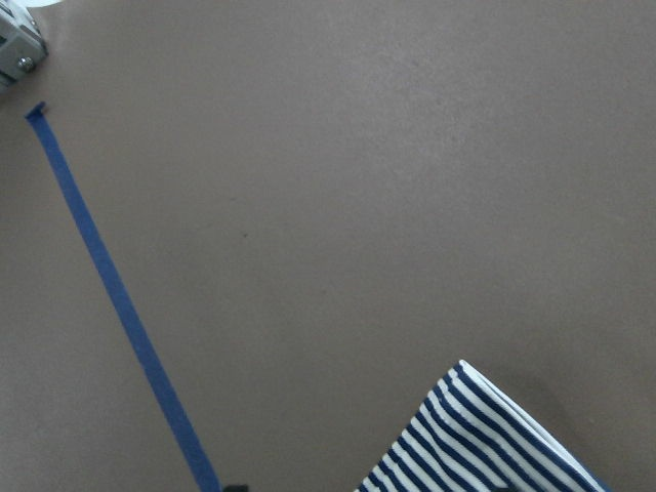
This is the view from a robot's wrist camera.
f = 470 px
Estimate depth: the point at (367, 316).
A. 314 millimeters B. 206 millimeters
B
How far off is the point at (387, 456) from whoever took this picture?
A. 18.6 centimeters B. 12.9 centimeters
A
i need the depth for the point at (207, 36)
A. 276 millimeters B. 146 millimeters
A
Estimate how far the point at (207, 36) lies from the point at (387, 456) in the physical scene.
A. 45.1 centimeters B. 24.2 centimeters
B
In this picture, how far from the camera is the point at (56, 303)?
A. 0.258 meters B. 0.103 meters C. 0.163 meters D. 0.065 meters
A
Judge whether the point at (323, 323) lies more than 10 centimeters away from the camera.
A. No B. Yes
B
